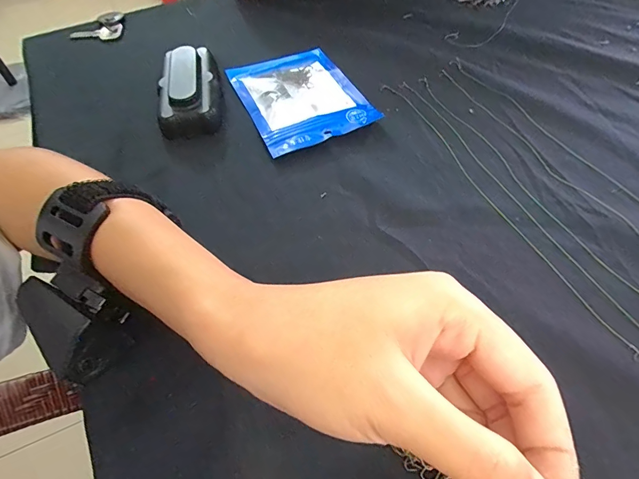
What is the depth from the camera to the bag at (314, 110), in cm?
34.9
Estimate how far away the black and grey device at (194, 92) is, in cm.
34.4
